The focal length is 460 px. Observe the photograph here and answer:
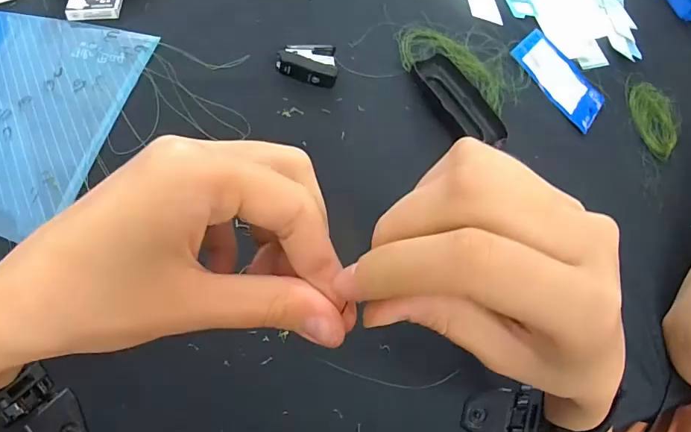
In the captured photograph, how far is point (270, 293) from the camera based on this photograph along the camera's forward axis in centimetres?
13.5

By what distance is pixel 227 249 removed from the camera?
169mm

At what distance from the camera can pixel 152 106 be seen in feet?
1.18

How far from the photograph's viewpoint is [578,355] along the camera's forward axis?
11.4cm

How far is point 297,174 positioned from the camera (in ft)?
0.50

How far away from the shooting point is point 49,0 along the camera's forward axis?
37.1 cm

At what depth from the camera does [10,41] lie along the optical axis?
34.6 cm
